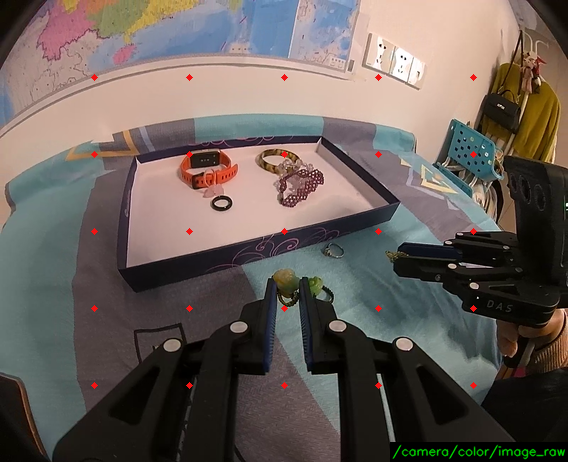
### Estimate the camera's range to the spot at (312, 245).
0.212 m

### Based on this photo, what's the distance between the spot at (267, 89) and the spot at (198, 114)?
0.129 m

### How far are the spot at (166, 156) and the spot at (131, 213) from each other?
0.098 m

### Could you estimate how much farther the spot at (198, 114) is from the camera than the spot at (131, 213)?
0.113 m

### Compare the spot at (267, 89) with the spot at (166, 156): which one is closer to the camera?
the spot at (166, 156)

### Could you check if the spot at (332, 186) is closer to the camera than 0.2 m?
nope

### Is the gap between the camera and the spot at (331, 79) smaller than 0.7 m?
yep

